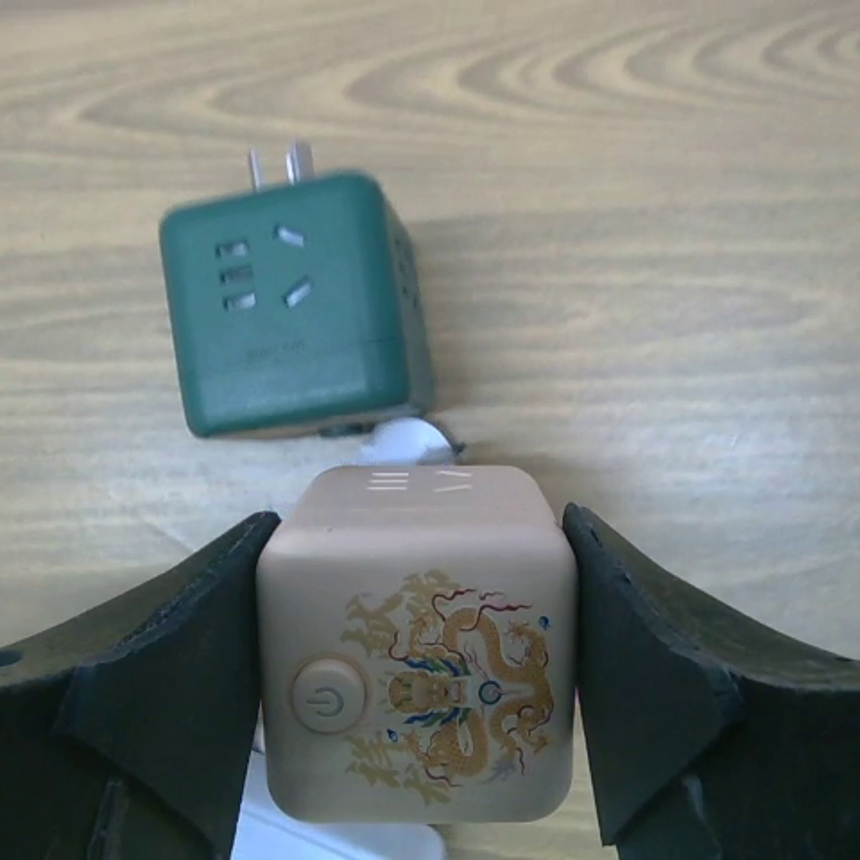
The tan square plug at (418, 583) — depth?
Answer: 4.7 in.
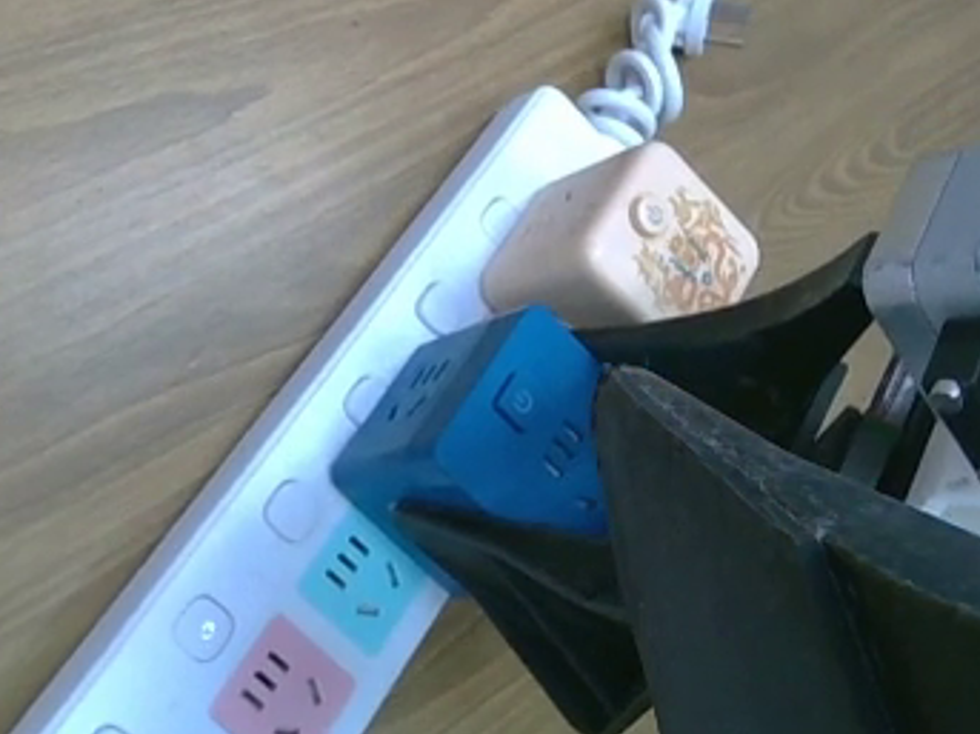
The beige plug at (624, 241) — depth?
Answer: 13.0 in.
